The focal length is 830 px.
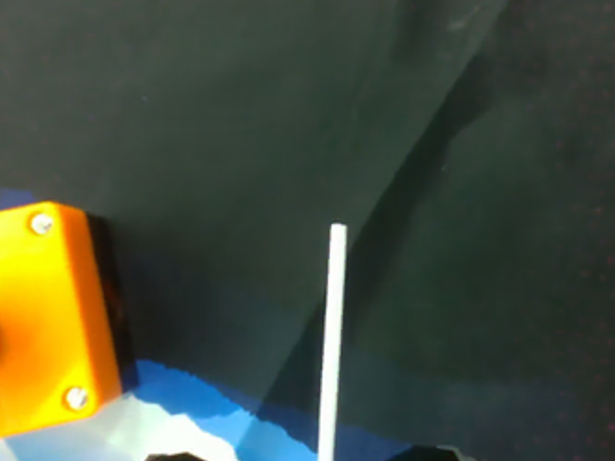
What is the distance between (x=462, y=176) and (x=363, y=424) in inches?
4.16

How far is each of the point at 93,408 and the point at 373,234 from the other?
0.126m

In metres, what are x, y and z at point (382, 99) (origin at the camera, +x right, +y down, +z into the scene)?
(0.030, -0.053, 0.335)

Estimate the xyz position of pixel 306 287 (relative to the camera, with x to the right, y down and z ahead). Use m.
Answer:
(0.000, 0.023, 0.332)

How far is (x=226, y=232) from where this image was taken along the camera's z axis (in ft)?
1.096

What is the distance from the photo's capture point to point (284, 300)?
33.2 centimetres

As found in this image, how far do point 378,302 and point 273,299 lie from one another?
42mm

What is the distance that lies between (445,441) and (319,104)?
142mm

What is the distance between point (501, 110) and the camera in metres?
0.334

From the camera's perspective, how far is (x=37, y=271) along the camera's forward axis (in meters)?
0.271

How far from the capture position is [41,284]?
0.270 m

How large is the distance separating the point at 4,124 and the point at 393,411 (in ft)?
0.633

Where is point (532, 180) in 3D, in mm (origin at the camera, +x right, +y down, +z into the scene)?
(90, -20, 333)

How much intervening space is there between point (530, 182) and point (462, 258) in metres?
0.041

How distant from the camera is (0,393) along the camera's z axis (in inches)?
10.54

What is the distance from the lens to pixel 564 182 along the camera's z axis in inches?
13.08

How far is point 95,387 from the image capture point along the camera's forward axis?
274 millimetres

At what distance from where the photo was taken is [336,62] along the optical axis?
33.7 centimetres
